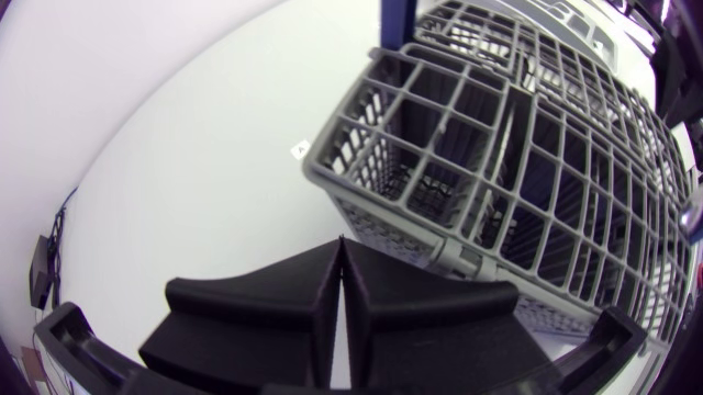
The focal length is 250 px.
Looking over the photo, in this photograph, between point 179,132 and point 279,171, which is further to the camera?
point 179,132

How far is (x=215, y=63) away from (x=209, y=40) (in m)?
0.111

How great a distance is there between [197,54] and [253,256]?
447 millimetres

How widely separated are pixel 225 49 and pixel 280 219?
353 millimetres

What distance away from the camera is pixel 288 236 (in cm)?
19.6

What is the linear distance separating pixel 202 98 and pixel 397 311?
14.91 inches

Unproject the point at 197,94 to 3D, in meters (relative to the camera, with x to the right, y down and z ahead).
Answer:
(-0.223, -0.130, 0.324)

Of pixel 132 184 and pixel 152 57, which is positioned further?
pixel 152 57

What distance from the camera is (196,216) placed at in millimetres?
223

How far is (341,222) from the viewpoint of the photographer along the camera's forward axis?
0.193 meters

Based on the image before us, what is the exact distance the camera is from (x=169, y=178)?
0.842ft

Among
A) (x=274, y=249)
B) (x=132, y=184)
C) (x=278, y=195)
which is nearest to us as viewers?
(x=274, y=249)

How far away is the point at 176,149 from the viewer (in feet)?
0.908

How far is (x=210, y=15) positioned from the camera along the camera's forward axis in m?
0.364

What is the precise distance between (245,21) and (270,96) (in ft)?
0.985

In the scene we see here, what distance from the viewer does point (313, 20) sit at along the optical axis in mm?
355

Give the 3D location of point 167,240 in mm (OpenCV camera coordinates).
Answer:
(-189, 67, 218)

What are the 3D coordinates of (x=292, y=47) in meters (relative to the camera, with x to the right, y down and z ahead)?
(-0.071, -0.191, 0.322)

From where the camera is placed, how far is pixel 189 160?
0.261m

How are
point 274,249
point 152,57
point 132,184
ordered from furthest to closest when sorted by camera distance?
point 152,57, point 132,184, point 274,249

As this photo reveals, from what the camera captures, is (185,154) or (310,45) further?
(310,45)

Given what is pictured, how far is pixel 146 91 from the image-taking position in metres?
0.373

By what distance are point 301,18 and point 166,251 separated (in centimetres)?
41.1
